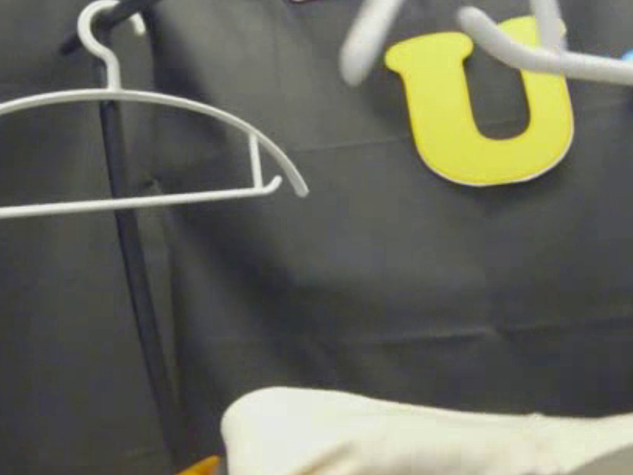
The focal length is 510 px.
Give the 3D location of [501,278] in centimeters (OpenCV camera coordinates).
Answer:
(28.1, 7.2, 71.0)

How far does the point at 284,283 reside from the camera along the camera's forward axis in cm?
84.9

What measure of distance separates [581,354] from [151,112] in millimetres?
955

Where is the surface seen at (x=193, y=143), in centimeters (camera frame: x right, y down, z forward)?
(-24.1, -21.1, 94.1)

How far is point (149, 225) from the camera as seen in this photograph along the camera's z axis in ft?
3.076

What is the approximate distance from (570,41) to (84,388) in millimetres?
1048

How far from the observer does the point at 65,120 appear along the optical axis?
80.6 cm

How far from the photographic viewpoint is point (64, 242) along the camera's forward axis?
2.536 ft

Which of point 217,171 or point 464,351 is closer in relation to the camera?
point 464,351

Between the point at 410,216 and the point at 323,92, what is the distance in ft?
0.976

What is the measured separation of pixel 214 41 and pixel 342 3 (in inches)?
11.39

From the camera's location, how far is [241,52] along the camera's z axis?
0.926 metres

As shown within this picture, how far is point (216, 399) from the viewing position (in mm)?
889

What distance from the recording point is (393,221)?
784mm

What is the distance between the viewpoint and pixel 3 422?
2.027 feet

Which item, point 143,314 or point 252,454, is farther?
point 143,314

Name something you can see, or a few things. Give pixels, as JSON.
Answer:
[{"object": "bare hanger", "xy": [610, 19]}]

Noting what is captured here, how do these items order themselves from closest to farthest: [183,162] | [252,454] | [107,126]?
[252,454] < [107,126] < [183,162]
